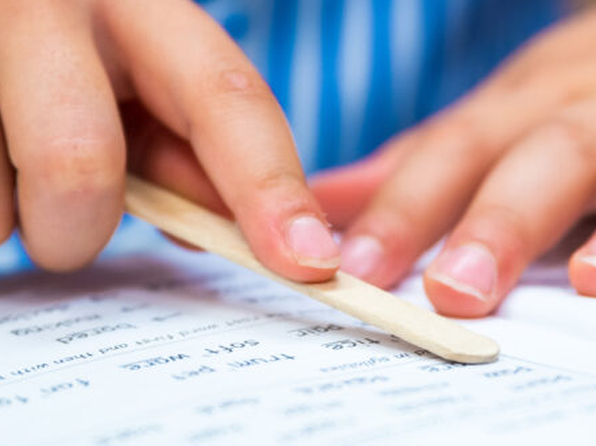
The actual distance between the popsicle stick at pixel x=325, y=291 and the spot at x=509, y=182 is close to 5.4 centimetres.
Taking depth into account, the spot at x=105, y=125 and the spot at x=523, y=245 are 8.0 centimetres apart.
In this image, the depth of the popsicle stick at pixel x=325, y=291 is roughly 25.3 centimetres.
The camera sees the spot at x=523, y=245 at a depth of 27.8 centimetres.
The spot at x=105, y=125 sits 26.2 centimetres from the camera.
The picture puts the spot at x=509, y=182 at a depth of 28.7 centimetres.
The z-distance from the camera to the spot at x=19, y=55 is 26.5 centimetres.
